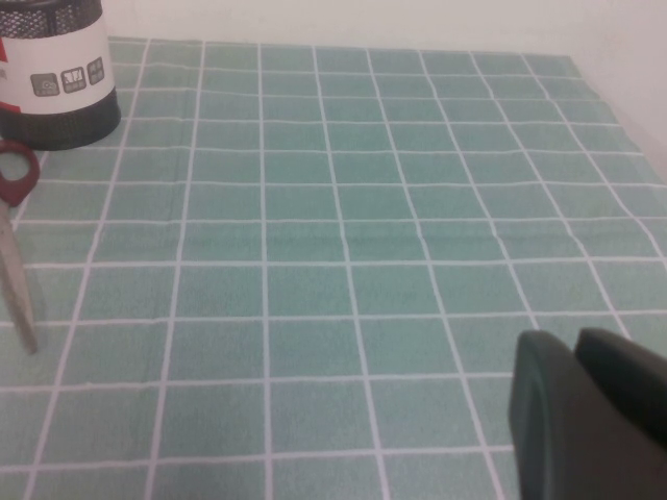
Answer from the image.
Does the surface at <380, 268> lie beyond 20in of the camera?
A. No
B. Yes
A
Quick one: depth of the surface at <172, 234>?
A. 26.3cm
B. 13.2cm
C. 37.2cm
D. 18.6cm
C
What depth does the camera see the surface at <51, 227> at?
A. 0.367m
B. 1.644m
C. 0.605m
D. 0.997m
A
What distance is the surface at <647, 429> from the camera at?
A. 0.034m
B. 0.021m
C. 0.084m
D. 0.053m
C
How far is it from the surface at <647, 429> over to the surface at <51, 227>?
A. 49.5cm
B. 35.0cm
B
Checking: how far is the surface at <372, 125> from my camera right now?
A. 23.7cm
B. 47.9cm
B
